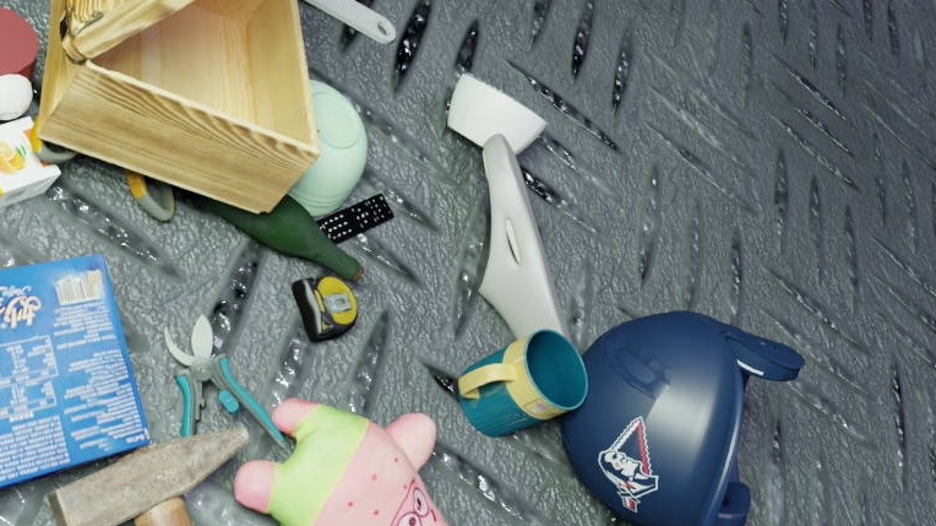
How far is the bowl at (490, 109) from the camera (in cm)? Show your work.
Edge pixels: (453, 89), (537, 138)
Real size ~ 11.4 cm
Size in the image = sqrt((537 - 453)**2 + (138 - 89)**2) = 97 px
Focal length ~ 1120 px
Depth = focal length * real size / size in the image = 1120 * 11.4 / 97 = 131.6 cm
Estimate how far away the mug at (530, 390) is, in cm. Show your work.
Edge pixels: (462, 410), (582, 360)
Real size ~ 13.1 cm
Size in the image = sqrt((582 - 462)**2 + (410 - 360)**2) = 130 px
Depth = focal length * real size / size in the image = 1120 * 13.1 / 130 = 112.9 cm
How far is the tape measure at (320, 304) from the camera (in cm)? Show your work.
Edge pixels: (309, 277), (330, 339)
Real size ~ 6.4 cm
Size in the image = sqrt((330 - 309)**2 + (339 - 277)**2) = 65 px
Depth = focal length * real size / size in the image = 1120 * 6.4 / 65 = 110.3 cm
